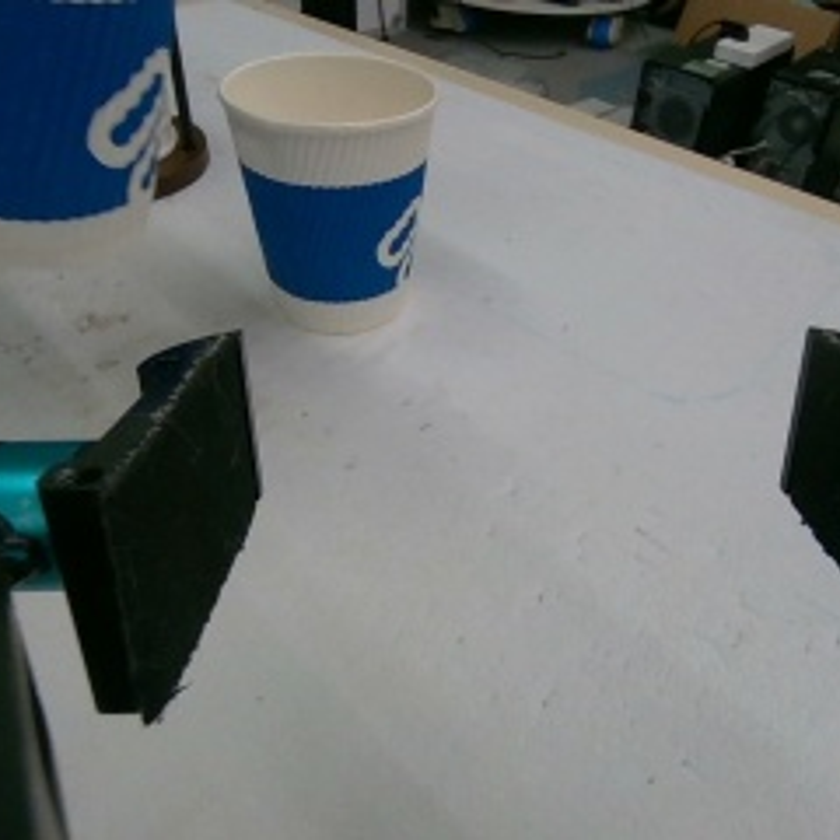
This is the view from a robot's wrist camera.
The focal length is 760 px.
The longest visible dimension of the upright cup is 4.3 inches.
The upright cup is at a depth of 10.4 inches.
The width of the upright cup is 2.5 inches.
